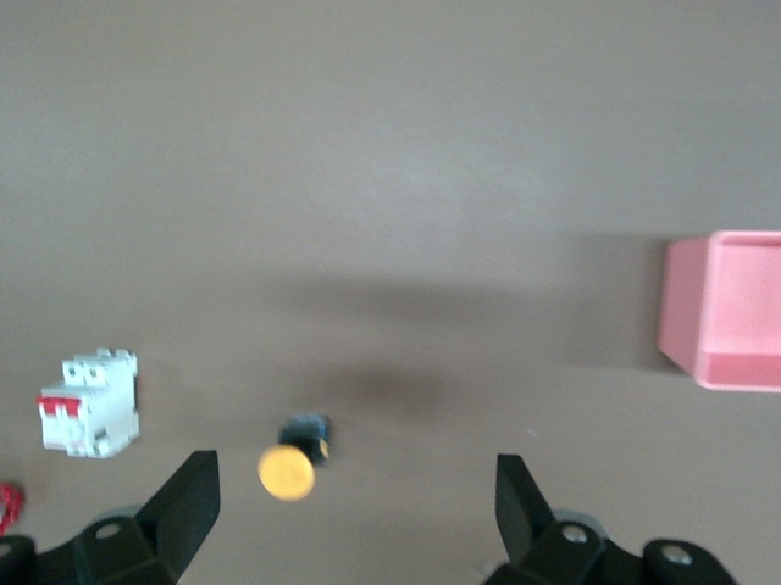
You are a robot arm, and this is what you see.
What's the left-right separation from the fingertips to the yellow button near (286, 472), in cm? Left: 6.4cm.
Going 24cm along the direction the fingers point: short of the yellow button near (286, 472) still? No.
